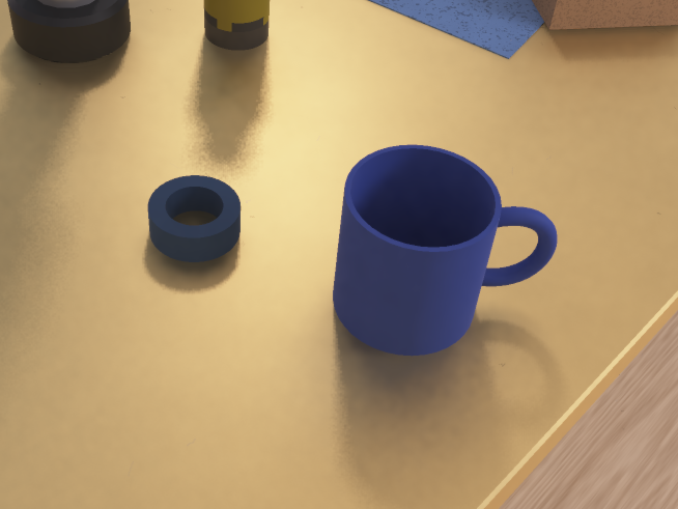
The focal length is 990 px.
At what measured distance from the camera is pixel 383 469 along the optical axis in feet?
1.527

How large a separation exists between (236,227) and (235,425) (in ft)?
0.408

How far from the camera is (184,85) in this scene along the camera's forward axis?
0.661 metres

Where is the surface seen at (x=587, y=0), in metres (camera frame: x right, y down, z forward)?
(0.185, -0.189, 0.730)

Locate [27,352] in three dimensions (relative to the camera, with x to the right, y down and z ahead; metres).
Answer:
(-0.155, 0.049, 0.497)

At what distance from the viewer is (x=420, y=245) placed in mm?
560

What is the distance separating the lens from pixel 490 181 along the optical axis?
1.631 ft

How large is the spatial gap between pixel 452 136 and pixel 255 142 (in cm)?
12.9

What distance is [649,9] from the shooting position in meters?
0.747

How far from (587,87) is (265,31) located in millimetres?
232

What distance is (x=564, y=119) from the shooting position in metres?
0.668

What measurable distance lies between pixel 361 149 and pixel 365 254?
166mm

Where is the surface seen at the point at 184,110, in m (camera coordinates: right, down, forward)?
(-0.101, -0.094, 0.642)

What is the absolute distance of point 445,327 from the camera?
50.4 cm

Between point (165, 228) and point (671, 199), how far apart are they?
315 millimetres

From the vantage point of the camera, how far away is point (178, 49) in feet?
2.261

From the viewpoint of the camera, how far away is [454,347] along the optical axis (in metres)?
0.520
